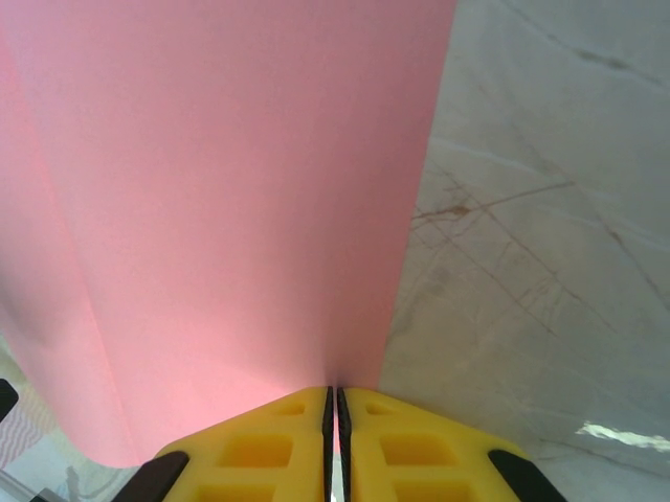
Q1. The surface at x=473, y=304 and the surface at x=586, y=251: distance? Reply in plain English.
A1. The distance from the surface at x=473, y=304 to the surface at x=586, y=251 is 0.018 meters.

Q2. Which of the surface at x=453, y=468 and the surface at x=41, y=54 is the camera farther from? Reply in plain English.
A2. Of the surface at x=453, y=468 and the surface at x=41, y=54, the one sitting further away is the surface at x=41, y=54.

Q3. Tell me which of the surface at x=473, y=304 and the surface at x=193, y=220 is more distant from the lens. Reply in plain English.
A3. Given the surface at x=473, y=304 and the surface at x=193, y=220, the farther one from the lens is the surface at x=193, y=220.

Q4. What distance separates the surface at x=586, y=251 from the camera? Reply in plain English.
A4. The estimated depth of the surface at x=586, y=251 from the camera is 0.053 meters.

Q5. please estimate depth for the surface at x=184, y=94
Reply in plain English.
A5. The surface at x=184, y=94 appears at a camera distance of 0.073 meters.

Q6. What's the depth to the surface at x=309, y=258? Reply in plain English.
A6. The camera is separated from the surface at x=309, y=258 by 0.075 meters.

